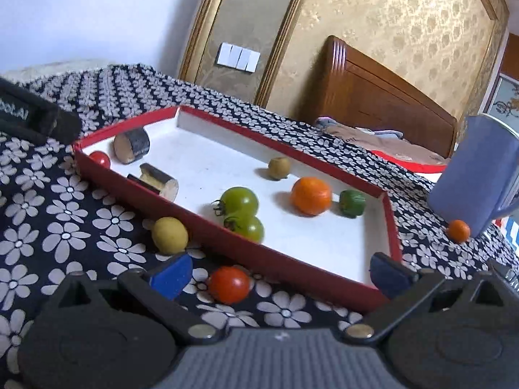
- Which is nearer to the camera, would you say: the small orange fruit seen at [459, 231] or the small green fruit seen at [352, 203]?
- The small green fruit
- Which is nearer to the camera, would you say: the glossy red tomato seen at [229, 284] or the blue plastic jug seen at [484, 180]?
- The glossy red tomato
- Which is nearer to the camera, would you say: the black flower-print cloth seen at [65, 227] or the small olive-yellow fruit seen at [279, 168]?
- The black flower-print cloth
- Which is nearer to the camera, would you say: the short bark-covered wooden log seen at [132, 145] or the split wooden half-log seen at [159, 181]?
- The split wooden half-log
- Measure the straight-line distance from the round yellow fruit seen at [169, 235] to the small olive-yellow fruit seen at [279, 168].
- 17.8 centimeters
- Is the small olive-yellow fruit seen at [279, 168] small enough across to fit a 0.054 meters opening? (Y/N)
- Y
